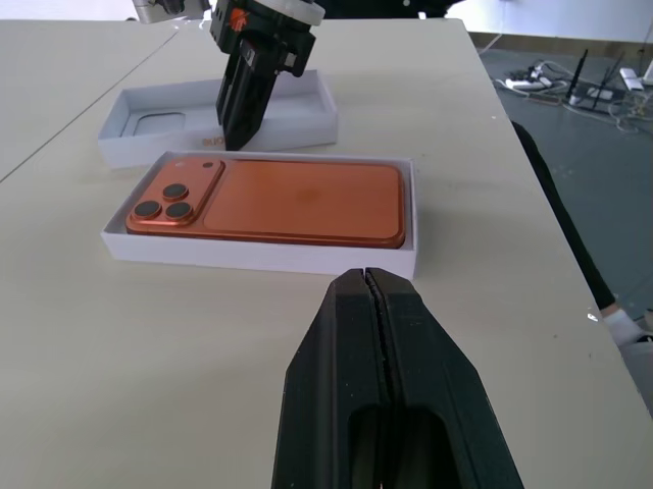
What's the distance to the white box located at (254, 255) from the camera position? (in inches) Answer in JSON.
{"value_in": 9}
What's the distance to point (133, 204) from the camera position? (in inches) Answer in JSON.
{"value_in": 10}
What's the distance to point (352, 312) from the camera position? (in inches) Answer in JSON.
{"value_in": 3}
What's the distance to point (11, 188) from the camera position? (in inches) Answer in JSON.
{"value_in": 12}
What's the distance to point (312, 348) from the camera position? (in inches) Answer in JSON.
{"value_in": 3}
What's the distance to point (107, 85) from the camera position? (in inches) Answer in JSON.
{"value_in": 17}
